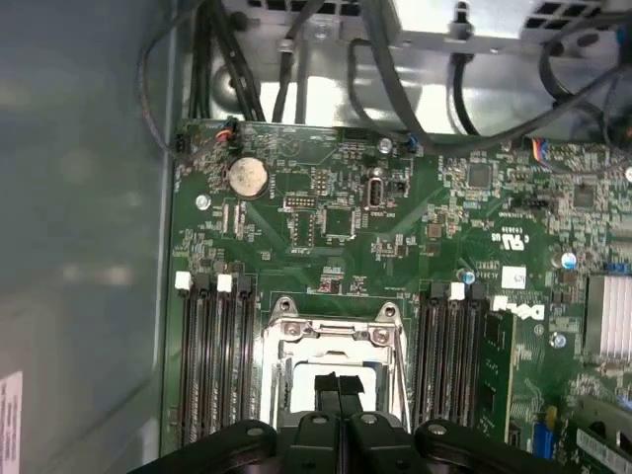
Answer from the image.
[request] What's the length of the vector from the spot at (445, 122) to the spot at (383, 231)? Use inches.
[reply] Approx. 2.9 in.
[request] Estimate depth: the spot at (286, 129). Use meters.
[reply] Approx. 0.209 m.
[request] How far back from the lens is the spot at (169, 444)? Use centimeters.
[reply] Approx. 21.0 cm.
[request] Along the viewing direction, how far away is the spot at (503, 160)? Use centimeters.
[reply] Approx. 21.1 cm.
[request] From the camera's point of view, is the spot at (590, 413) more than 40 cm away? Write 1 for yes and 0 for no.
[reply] 0
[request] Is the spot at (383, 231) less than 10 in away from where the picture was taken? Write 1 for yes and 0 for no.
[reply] 1
